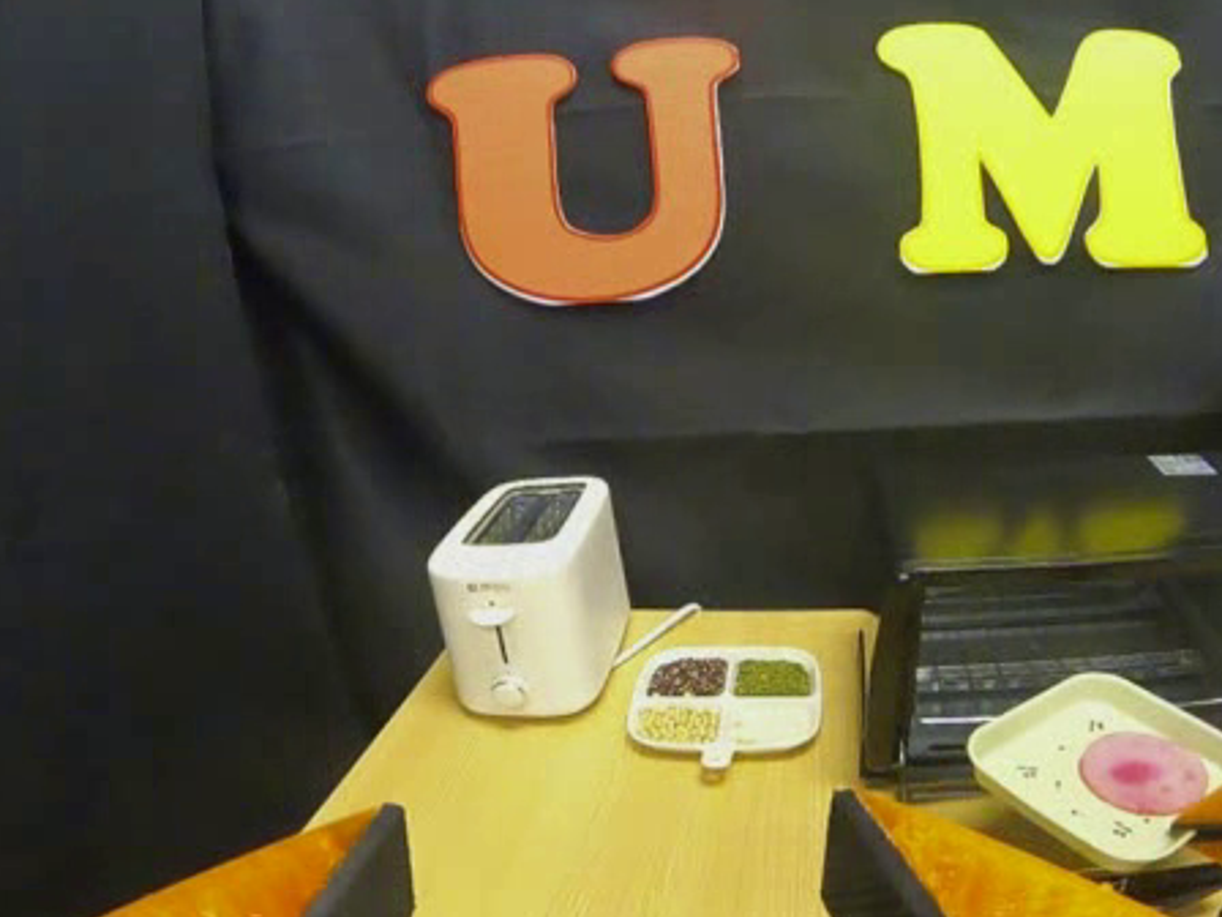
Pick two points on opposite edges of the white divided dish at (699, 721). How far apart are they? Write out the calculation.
True size ~ 14.9 cm
Edge pixels: (626, 712), (819, 712)
Size in the image = 819 - 626 = 193 px
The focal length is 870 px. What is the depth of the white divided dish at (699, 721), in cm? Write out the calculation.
Distance from the camera = focal length * true size / size in the image = 870 * 14.9 / 193 = 67.2 cm
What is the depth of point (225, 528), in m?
0.81
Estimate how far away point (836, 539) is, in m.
0.86
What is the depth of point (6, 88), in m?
0.56
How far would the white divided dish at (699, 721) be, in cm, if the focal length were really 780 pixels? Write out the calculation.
Distance from the camera = focal length * true size / size in the image = 780 * 14.9 / 193 = 60.2 cm
